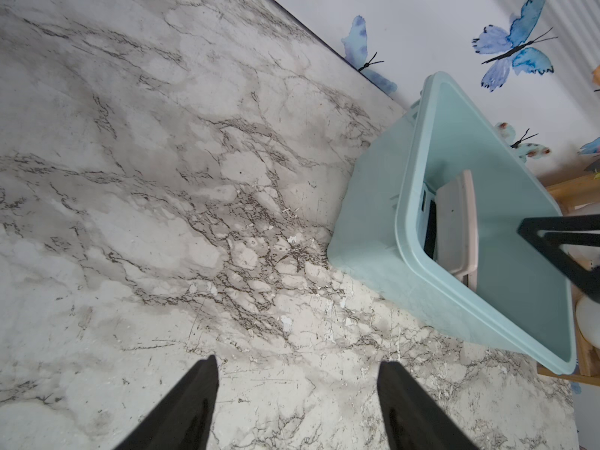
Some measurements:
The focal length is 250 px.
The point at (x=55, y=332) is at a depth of 18.5 cm.
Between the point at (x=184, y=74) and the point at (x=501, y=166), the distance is 39.1 cm.
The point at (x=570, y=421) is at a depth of 54.3 cm.
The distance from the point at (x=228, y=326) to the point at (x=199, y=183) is 13.9 cm.
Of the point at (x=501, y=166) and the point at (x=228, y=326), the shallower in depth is the point at (x=228, y=326).
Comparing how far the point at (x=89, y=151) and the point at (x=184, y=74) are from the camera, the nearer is the point at (x=89, y=151).
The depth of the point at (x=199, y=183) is 26.2 cm.
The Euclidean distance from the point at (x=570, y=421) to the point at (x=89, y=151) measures 95.3 cm.
